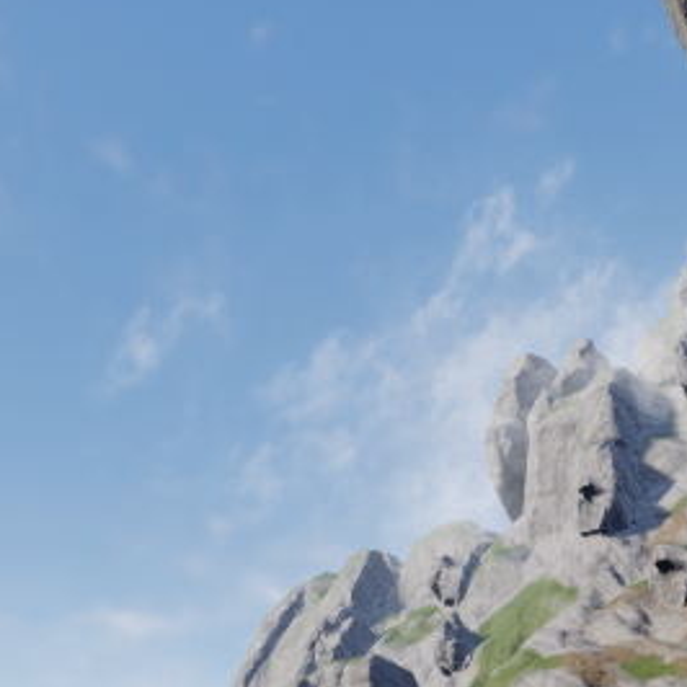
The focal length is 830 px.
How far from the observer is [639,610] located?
76.5 metres

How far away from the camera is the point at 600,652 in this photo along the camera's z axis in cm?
6786

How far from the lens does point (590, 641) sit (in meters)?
72.3

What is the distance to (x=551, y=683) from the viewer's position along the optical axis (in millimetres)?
62865
